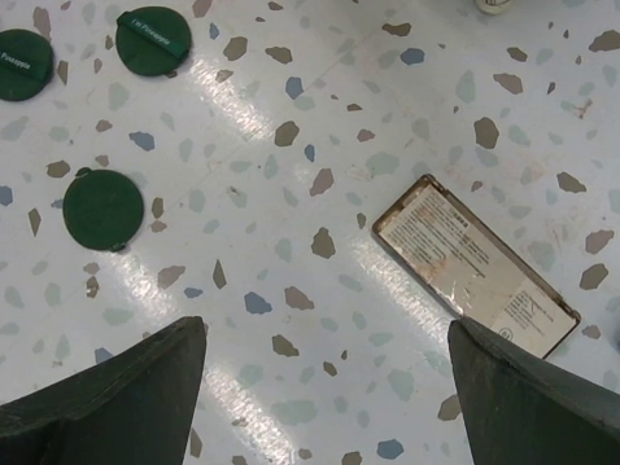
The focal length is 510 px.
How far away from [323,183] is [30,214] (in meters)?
0.198

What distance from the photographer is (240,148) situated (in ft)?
1.129

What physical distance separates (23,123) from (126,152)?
77 mm

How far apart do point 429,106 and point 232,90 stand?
0.433ft

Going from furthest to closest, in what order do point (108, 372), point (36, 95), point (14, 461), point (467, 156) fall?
1. point (36, 95)
2. point (467, 156)
3. point (108, 372)
4. point (14, 461)

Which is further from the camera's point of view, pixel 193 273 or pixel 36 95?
pixel 36 95

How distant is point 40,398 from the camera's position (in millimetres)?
87

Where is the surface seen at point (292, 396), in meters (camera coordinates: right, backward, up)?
(-0.011, -0.311, -0.102)

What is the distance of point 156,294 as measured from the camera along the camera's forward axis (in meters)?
0.330

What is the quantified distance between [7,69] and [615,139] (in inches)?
16.11

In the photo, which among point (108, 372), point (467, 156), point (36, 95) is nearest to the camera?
point (108, 372)

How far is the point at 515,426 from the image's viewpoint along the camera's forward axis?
0.094 metres

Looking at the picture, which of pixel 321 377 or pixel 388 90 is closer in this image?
pixel 321 377

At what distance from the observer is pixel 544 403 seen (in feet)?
0.267

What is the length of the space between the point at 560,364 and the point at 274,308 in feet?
0.591

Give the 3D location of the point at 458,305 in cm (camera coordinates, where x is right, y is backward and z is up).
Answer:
(8.9, -30.1, -4.4)

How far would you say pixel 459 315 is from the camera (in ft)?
0.991

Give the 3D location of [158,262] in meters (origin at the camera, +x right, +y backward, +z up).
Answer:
(-0.098, -0.334, -0.020)

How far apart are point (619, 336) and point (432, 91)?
19.4 centimetres

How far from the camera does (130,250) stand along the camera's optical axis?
338 mm

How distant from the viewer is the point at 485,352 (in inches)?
4.44

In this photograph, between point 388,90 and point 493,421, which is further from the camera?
point 388,90

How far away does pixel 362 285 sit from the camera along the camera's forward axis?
0.320m
